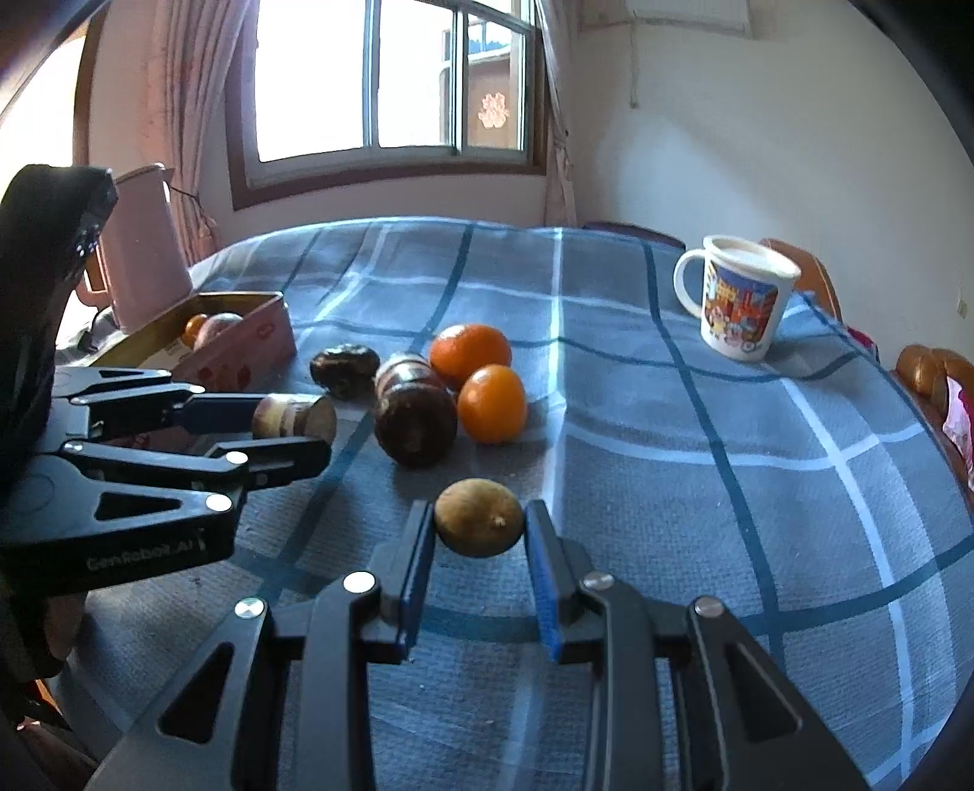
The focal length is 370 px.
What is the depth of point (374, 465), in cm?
17.8
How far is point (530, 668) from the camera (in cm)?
10.0
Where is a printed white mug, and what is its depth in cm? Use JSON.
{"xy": [749, 281], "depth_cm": 22.8}
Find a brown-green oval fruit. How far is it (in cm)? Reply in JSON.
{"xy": [478, 517], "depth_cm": 10.8}
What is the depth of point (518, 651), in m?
0.106
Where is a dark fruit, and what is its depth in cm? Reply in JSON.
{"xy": [346, 369], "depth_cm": 20.9}
